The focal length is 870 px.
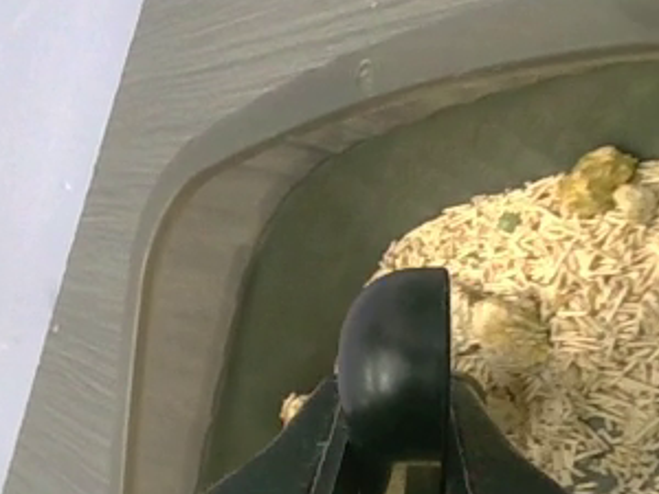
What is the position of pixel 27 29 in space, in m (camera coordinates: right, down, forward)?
(-0.216, -0.156, 0.652)

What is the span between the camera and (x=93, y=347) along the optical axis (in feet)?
1.771

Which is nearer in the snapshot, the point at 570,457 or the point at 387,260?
the point at 570,457

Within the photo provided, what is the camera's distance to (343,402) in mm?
108

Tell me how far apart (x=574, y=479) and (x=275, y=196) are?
0.429 ft

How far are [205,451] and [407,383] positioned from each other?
0.203m

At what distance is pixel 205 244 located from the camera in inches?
10.54

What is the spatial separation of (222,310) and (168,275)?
36 millimetres

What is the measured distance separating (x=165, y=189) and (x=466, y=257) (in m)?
0.094

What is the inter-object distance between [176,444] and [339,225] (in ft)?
0.320

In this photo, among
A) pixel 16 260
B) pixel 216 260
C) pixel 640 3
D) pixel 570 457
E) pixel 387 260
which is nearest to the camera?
pixel 640 3

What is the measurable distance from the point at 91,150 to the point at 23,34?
0.306ft

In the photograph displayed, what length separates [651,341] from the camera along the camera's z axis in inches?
8.98

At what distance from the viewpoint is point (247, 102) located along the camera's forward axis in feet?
1.560

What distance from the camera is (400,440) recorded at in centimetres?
10.5

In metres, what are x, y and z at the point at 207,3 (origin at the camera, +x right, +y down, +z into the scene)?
(-0.074, -0.149, 0.548)

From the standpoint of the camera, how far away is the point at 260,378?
31.8 centimetres

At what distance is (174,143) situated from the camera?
1.737 ft

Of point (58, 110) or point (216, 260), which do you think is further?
point (58, 110)

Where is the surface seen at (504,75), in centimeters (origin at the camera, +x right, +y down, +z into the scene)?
(3.2, -3.2, 15.9)

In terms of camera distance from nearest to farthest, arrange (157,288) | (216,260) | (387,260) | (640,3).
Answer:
(640,3) → (157,288) → (216,260) → (387,260)

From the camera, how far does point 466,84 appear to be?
16.8 cm
